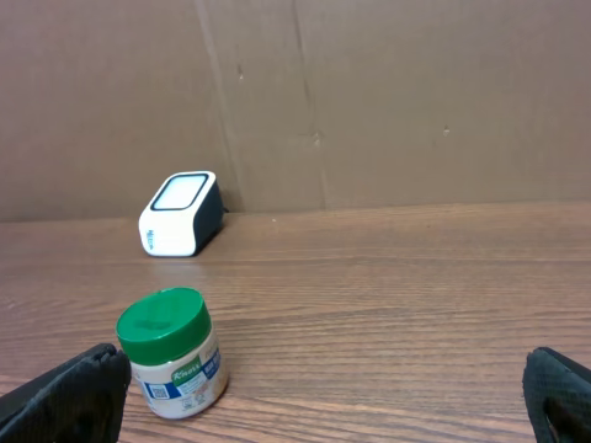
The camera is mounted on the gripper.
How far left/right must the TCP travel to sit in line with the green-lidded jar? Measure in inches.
left: 4.9 inches
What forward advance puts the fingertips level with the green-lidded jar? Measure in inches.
6.3 inches
